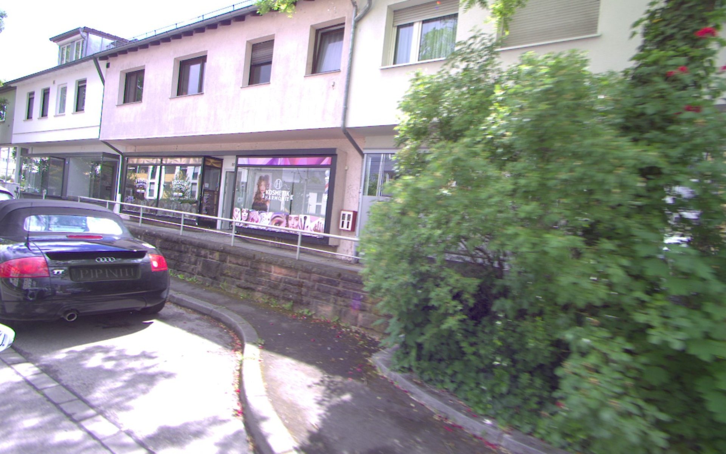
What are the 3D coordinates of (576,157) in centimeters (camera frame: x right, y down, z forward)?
(117, -42, 206)

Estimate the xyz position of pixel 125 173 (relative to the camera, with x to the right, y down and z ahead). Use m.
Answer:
(-9.50, -2.45, 14.83)

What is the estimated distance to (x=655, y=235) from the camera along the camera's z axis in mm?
2401

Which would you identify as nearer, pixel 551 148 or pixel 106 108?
pixel 551 148

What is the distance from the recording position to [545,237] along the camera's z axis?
2.47m

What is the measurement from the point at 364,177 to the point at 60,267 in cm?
619

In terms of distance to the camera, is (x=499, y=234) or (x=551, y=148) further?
(x=499, y=234)

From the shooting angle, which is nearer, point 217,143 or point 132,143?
point 217,143

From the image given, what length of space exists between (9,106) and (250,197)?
22523 mm

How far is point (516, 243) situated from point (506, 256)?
0.11 m

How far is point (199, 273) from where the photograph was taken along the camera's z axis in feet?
21.6

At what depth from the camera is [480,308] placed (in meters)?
4.21

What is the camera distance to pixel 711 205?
7.49ft

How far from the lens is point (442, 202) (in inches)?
85.4

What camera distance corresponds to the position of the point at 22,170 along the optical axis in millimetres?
21612

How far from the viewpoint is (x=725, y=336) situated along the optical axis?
71.5 inches

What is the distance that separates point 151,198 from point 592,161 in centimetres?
1546

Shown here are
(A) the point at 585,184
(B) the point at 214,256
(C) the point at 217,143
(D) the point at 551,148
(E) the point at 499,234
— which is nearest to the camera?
(A) the point at 585,184

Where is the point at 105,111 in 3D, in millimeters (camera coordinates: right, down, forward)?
(-10139, -4731, 14613)

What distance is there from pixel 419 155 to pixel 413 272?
1052 millimetres

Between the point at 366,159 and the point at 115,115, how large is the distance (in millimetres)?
11228

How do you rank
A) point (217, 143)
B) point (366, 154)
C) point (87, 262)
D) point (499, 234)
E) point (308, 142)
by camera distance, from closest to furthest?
point (499, 234) < point (87, 262) < point (366, 154) < point (308, 142) < point (217, 143)

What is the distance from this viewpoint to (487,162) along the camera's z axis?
99.2 inches
